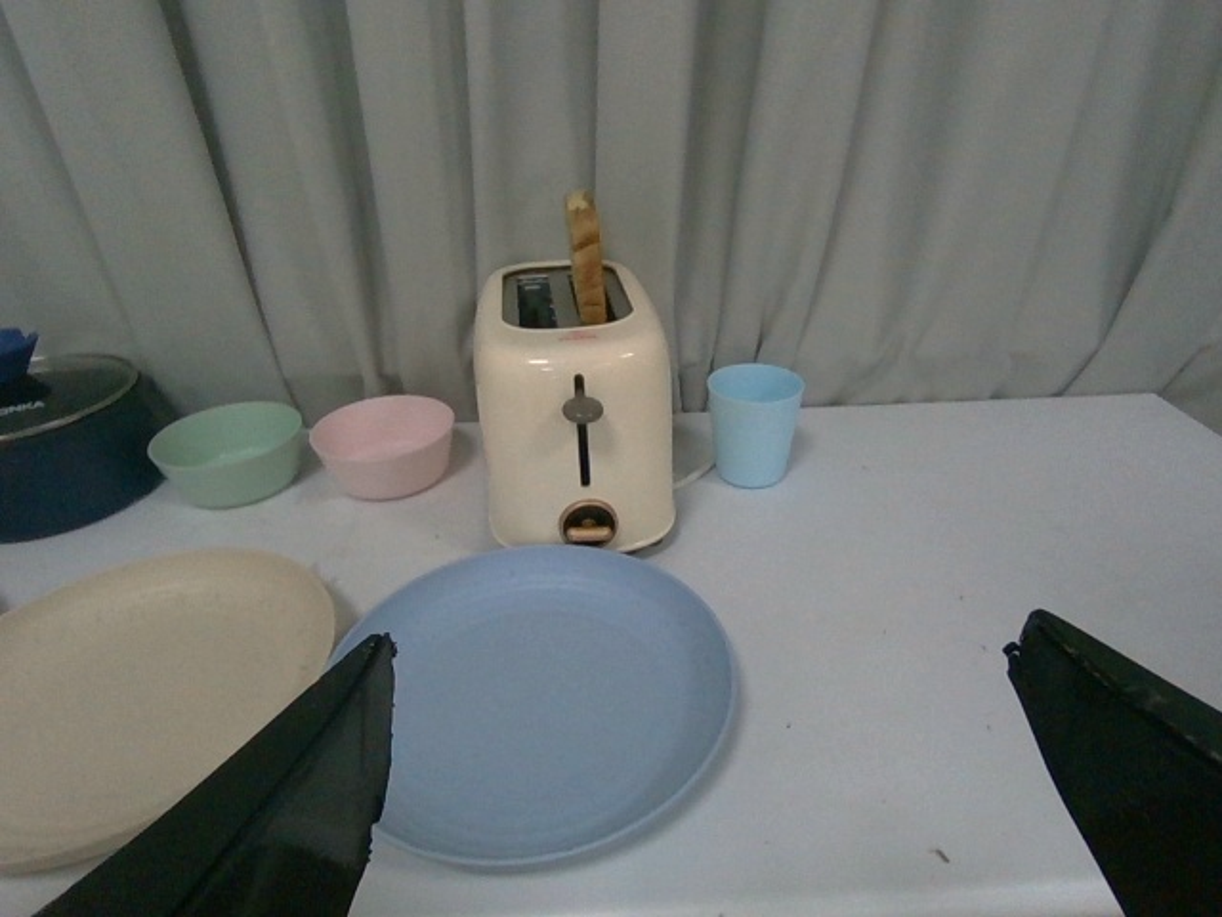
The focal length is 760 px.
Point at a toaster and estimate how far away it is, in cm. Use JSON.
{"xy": [569, 392], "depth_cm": 46.7}
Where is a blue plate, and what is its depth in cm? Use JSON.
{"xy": [566, 686], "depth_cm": 43.7}
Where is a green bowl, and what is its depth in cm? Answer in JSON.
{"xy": [222, 438], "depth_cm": 67.9}
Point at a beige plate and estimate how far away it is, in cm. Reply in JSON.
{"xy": [142, 673], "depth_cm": 45.4}
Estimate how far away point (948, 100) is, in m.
0.58
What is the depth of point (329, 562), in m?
0.55
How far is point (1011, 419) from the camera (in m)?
0.72
